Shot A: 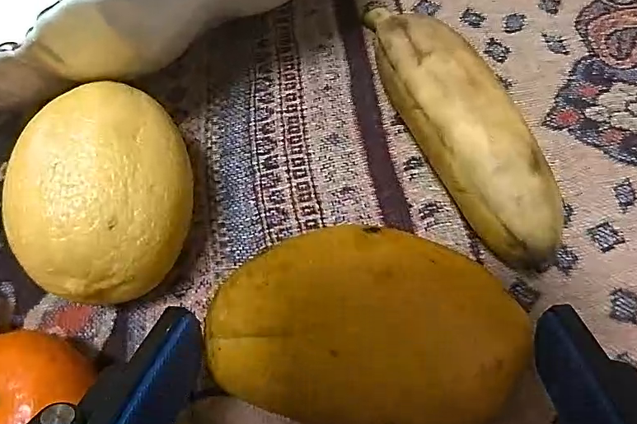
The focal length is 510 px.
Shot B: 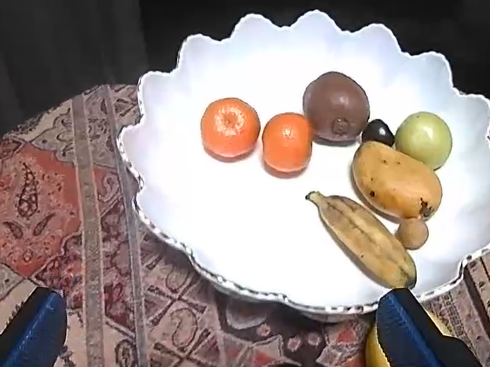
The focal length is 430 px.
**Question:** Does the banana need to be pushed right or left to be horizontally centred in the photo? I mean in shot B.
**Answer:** left

